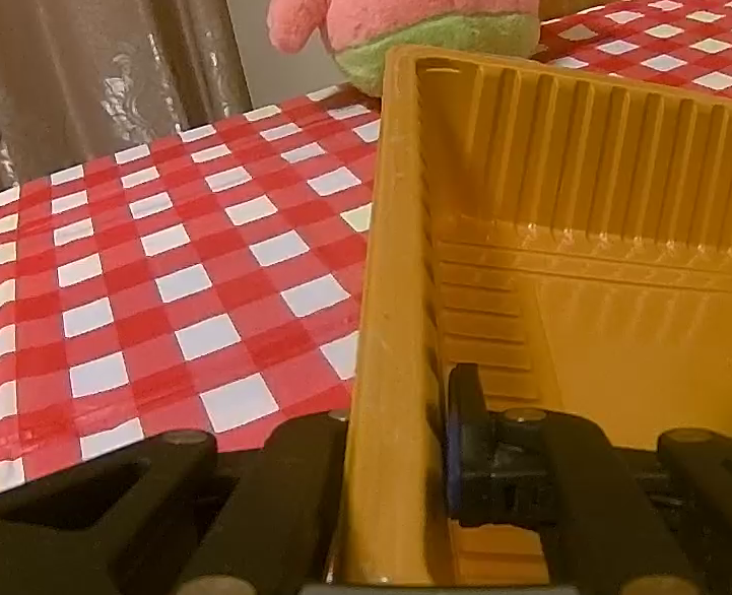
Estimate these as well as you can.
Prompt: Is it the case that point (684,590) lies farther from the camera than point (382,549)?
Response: no

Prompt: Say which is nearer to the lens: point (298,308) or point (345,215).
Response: point (298,308)

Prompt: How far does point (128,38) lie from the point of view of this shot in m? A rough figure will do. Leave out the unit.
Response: 1.31

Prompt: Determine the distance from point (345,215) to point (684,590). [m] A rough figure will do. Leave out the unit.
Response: 0.38

